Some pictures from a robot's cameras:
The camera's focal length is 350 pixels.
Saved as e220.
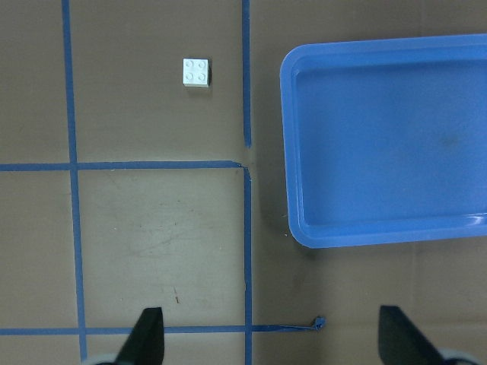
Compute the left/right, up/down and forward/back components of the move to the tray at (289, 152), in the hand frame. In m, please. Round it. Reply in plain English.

It's 0.04 meters right, 0.07 meters up and 0.31 meters forward.

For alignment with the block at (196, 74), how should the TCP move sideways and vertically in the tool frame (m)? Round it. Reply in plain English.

That's 0.08 meters left and 0.17 meters up.

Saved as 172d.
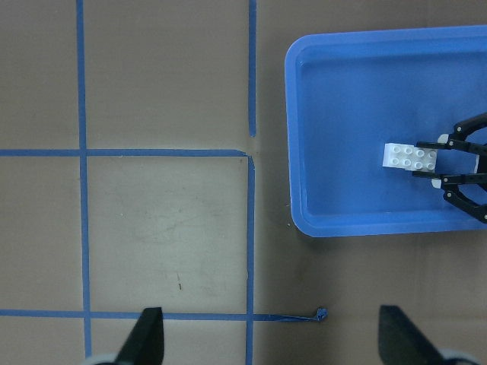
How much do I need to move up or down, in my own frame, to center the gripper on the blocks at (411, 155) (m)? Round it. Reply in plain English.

Just 0.06 meters up.

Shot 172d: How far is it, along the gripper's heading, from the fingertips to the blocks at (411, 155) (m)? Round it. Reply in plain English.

That'd be 0.32 meters.

